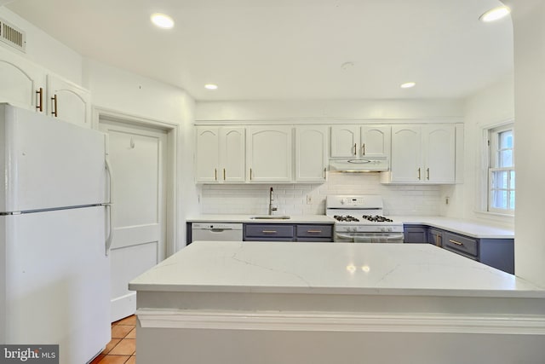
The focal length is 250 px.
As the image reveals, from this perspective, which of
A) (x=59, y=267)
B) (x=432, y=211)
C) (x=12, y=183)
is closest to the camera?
(x=12, y=183)

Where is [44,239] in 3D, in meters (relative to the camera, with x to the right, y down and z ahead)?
(-1.26, 0.32, 1.36)

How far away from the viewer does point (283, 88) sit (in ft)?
9.30

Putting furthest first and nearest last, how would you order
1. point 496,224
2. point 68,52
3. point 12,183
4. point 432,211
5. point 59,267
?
point 432,211 > point 496,224 > point 68,52 > point 59,267 > point 12,183

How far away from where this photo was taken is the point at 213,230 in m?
2.98

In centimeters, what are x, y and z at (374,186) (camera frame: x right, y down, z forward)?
(143, 6, 346)

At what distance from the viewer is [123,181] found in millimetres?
2467

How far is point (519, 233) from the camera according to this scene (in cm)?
100

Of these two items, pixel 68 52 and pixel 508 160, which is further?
pixel 508 160

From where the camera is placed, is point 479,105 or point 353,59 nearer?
point 353,59

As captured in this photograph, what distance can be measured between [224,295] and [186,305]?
0.15 meters

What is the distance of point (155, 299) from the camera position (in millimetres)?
947

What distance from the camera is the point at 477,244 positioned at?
2.20 m

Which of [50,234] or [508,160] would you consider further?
[508,160]

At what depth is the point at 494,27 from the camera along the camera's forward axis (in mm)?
1726

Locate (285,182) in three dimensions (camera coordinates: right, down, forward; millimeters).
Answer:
(174, 0, 3238)

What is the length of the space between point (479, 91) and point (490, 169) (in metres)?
0.92

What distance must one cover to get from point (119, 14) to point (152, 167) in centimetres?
147

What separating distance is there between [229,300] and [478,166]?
335 centimetres

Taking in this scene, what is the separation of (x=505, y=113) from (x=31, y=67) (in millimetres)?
4085

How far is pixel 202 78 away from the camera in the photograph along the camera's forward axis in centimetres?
256

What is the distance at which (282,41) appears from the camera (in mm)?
1890

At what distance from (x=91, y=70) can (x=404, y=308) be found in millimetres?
2835
